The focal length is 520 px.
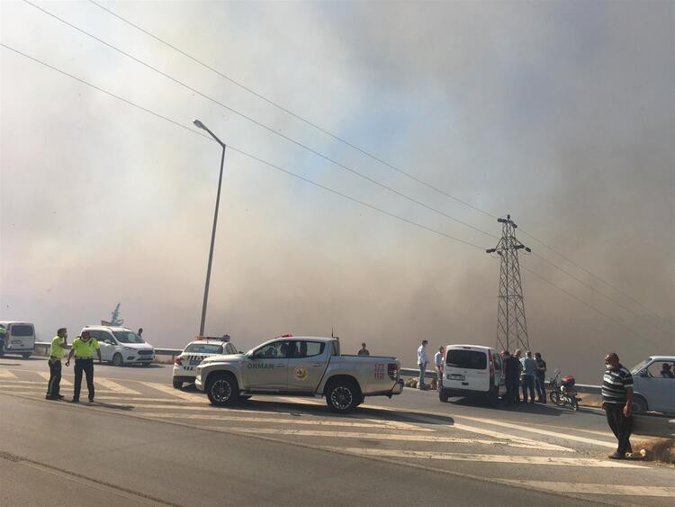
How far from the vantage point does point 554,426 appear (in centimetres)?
1187

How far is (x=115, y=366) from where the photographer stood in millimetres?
24656

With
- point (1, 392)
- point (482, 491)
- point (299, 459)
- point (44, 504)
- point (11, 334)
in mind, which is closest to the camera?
point (44, 504)

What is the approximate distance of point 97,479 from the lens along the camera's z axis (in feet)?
19.8

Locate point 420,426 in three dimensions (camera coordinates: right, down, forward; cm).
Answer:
(167, 347, 1052)

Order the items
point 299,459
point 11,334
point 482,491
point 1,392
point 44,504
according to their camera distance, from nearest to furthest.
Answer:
point 44,504 → point 482,491 → point 299,459 → point 1,392 → point 11,334

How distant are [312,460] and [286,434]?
189cm

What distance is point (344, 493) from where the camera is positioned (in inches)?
231

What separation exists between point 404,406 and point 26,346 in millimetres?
25649

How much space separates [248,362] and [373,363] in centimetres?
295

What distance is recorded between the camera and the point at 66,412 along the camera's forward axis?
10617mm

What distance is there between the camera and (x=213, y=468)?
6.65 meters

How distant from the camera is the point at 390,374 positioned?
11.8m

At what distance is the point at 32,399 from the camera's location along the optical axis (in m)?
12.3

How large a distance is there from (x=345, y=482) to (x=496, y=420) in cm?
689

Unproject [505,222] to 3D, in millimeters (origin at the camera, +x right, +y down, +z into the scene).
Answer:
(12594, -2296, 39281)

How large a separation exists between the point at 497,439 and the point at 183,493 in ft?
19.7

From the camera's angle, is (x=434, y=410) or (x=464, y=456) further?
(x=434, y=410)

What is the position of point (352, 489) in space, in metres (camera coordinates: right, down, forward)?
(0.17, 2.71, 6.03)

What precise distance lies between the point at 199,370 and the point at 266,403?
1853 millimetres

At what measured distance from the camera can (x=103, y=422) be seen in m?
9.65

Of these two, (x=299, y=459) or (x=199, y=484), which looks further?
(x=299, y=459)
